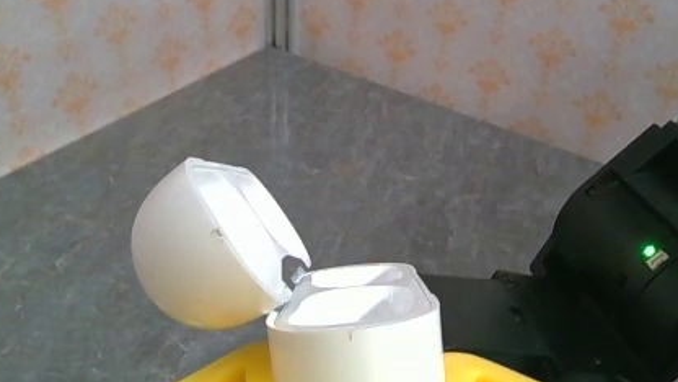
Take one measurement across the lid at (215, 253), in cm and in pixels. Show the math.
Physical span ≈ 2.0 cm
Edges: (163, 180), (260, 315)
Span in pixels = √((260 - 163)² + (315 - 180)²) = 166 px
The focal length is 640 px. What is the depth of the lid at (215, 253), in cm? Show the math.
Distance = focal length × physical span / span in pixels = 640 × 2.0 / 166 = 7.7 cm
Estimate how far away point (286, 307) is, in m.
0.076
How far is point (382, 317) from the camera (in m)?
0.073
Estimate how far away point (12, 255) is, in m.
0.558
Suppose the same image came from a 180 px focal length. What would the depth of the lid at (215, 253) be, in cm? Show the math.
Distance = focal length × physical span / span in pixels = 180 × 2.0 / 166 = 2.2 cm
